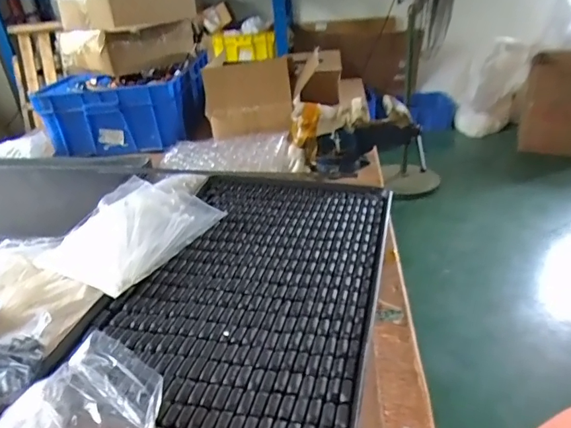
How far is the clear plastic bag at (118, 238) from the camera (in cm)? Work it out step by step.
Edges: (34, 262), (225, 213)
True size ≈ 34.5 cm
Size in pixels = sqrt((225 - 34)^2 + (262 - 213)^2) = 197 px
Focal length ≈ 450 px
Depth = focal length * true size / size in pixels = 450 * 34.5 / 197 = 78.8 cm
